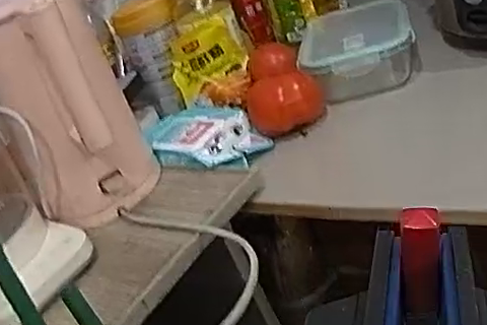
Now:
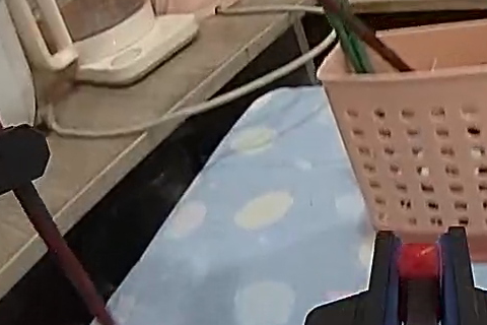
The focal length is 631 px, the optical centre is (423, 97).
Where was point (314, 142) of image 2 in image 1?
out of view
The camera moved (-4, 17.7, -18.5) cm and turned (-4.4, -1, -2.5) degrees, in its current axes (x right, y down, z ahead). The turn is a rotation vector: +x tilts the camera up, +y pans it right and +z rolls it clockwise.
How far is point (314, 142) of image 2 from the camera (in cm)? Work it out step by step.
In image 1: out of view, so can't triangulate
Depth ≈ 59.5 cm
